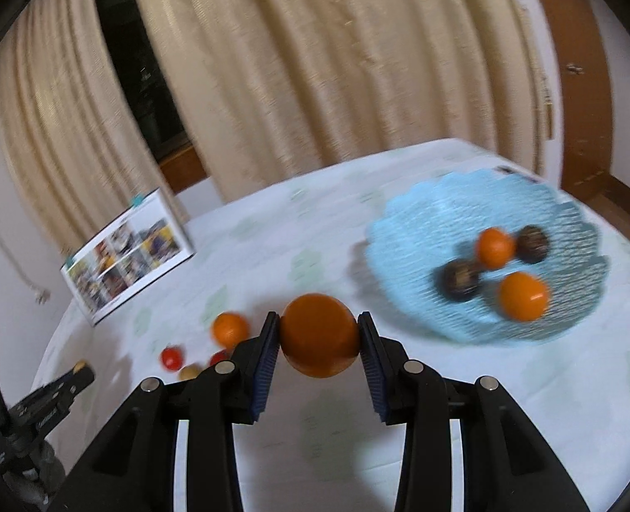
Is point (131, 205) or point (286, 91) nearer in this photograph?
point (131, 205)

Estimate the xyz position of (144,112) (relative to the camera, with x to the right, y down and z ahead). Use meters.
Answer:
(-1.101, -0.922, 1.180)

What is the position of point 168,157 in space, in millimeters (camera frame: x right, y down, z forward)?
(-478, -320, 694)

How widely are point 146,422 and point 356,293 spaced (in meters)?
0.21

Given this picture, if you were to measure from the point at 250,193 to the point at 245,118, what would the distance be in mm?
230

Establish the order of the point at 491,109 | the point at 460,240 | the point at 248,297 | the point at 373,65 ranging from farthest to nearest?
the point at 491,109, the point at 373,65, the point at 248,297, the point at 460,240

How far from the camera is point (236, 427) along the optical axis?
166mm

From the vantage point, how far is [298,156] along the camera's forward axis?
2.376 feet

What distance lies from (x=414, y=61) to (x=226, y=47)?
532mm

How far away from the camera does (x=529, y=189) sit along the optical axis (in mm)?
194

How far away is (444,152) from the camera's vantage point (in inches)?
17.03

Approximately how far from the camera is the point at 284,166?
623 mm

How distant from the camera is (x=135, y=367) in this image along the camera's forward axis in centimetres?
25.0

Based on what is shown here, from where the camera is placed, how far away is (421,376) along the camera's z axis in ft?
0.23

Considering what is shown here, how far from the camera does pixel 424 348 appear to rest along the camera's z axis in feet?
0.57

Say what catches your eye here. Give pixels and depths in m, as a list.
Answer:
- blue basket (415,223): 0.248 m

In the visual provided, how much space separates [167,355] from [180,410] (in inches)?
8.22

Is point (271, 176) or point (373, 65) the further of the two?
point (271, 176)
